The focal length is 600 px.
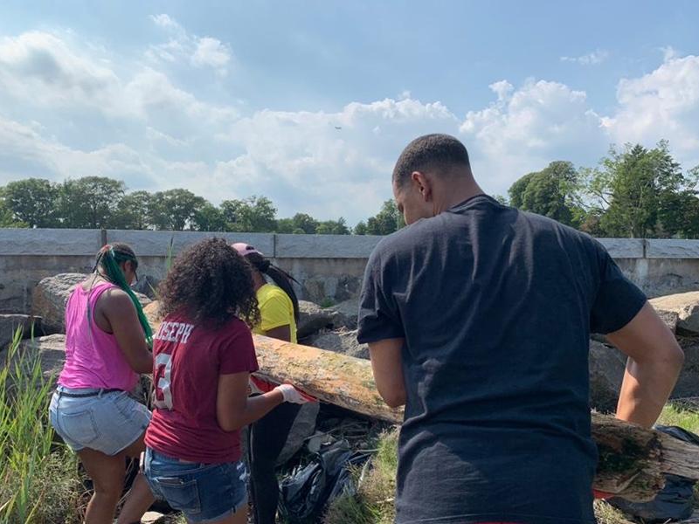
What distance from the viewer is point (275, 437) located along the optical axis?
3102 mm

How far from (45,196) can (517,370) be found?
51.8 m

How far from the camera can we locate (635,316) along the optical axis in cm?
158

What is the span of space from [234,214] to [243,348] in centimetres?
4889

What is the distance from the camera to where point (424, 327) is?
145 cm

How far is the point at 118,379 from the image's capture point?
294 centimetres

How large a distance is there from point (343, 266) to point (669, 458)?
614 cm

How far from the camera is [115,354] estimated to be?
2955 mm

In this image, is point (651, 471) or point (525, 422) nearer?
point (525, 422)

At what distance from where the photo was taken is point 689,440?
319 centimetres

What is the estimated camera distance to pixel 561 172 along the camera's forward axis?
1617 inches

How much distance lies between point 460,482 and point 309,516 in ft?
8.06

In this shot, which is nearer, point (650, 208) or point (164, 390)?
point (164, 390)

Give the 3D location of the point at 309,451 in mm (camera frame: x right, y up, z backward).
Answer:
(-283, -1346, -4282)

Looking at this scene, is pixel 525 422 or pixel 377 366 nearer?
pixel 525 422

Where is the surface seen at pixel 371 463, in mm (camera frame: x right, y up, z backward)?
(143, -1288, -3849)

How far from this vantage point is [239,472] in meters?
2.41

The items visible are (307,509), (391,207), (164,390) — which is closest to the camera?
(164,390)

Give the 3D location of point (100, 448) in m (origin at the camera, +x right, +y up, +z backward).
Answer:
(-1.20, -0.90, -2.89)

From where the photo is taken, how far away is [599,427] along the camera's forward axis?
1.85 metres

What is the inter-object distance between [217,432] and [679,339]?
6817mm

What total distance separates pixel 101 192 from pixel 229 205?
33.4ft

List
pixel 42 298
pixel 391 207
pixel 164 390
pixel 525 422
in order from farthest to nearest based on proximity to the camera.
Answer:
pixel 391 207, pixel 42 298, pixel 164 390, pixel 525 422
